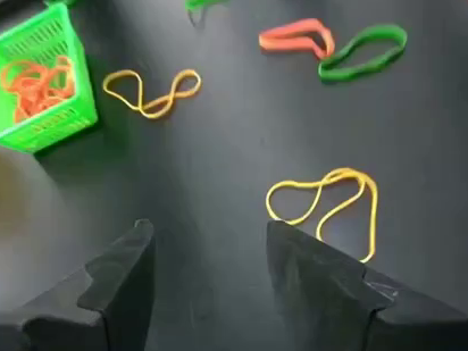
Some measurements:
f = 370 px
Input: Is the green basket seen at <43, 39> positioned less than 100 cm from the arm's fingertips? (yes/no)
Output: Yes.
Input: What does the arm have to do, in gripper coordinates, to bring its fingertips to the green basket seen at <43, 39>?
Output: 17.5 cm to the left / 5.5 cm up / 37.1 cm forward.
